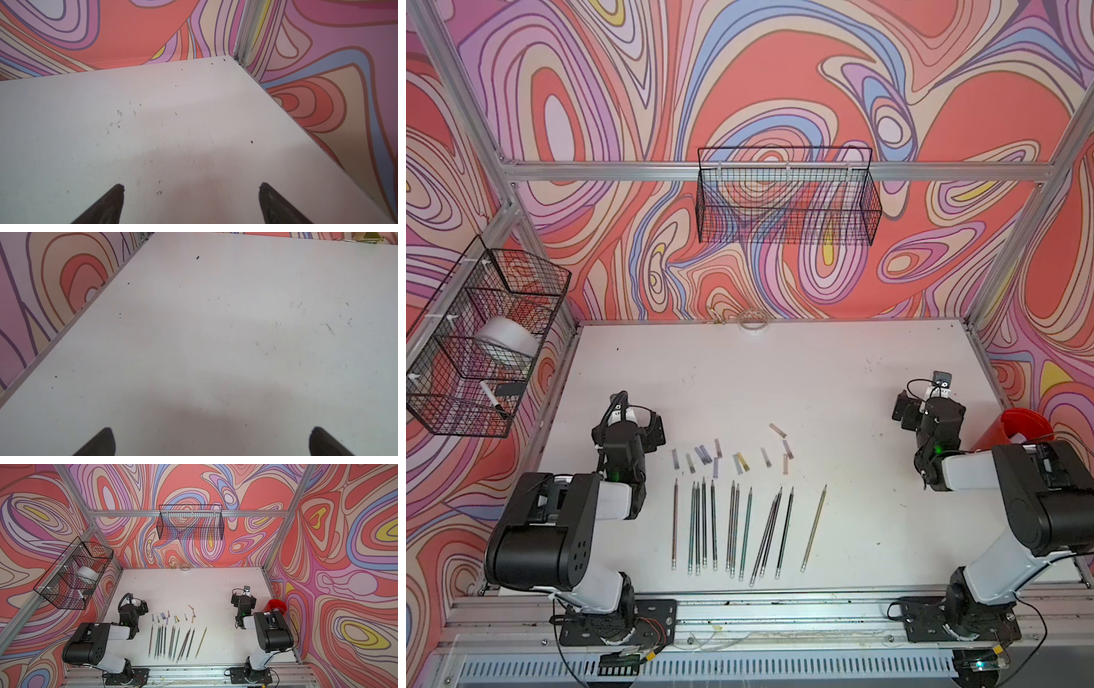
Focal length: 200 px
Query: my fingertips and the binder clip at [370, 233]: how far apart? A rough figure will do.
Result: About 0.42 m
